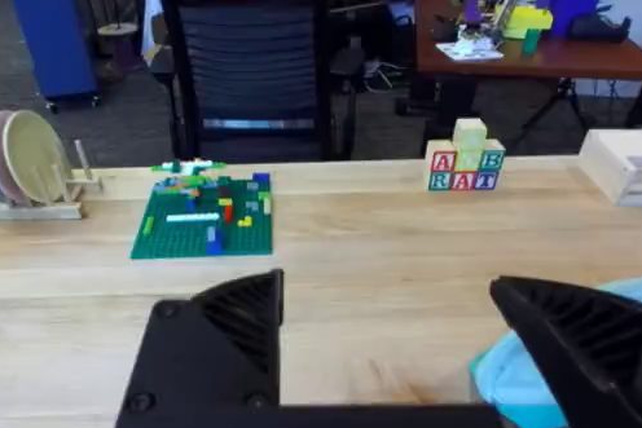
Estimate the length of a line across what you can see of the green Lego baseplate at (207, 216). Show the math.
True span ≈ 16.1 cm
Edge pixels: (142, 219), (271, 214)
Span in pixels = √((271 − 142)² + (219 − 214)²) = 129 px
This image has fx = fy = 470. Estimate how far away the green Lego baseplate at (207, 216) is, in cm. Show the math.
Depth = focal length × true span / span in pixels = 470 × 16.1 / 129 = 58.7 cm
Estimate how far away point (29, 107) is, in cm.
276.9
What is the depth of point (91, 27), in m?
3.172
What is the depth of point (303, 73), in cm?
136.1
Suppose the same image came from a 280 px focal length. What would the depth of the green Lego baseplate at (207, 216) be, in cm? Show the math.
Depth = focal length × true span / span in pixels = 280 × 16.1 / 129 = 34.9 cm
